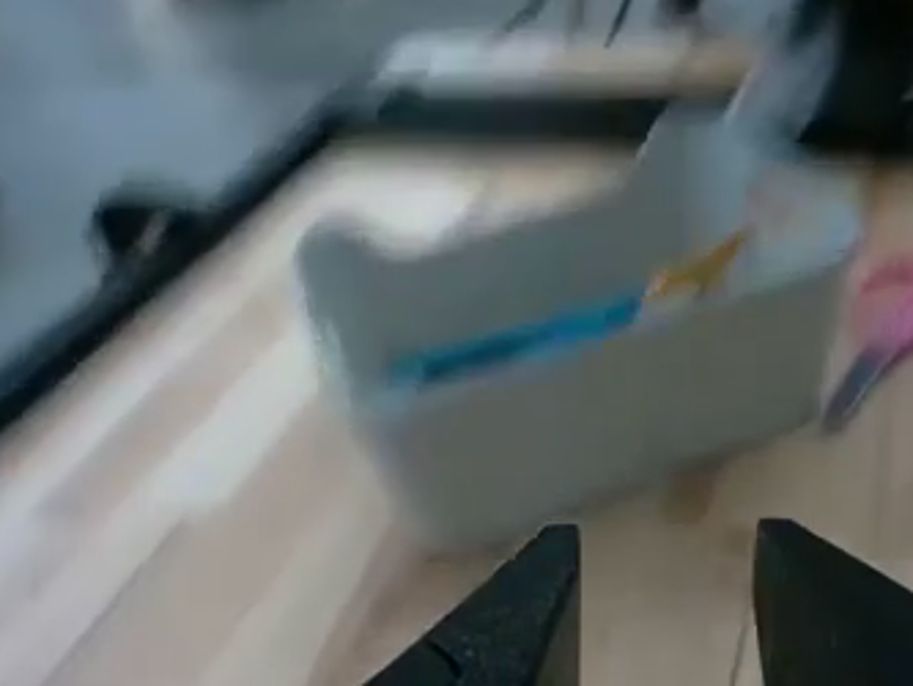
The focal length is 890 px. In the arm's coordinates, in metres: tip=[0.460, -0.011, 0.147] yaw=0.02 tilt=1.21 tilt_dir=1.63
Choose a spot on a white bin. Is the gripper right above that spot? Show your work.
White bin: pixel (582, 371)
Spot straight below the gripper: below the picture
Gap right in the picture ≈ -0.023 m
Gap up in the picture ≈ 0.152 m
Picture right, in the arm's axes = (cos(yaw), sin(yaw)) = (cos(0.02), sin(0.02)) = (1.000, 0.020)
Picture up, in the arm's axes = (-sin(yaw), cos(yaw)) = (-0.020, 1.000)
Move = gap right · picture right + gap up · picture up = -0.023 · (1.000, 0.020) + 0.152 · (-0.020, 1.000) = (-0.026, 0.152) m
Goal = tip + move = (0.460, -0.011) + (-0.026, 0.152) = (0.434, 0.141) m
Distance to move = √((-0.026)² + 0.152²) = 0.154 m
Lined up (within 0.02 m)? 0.154 ≥ 0.02, so no
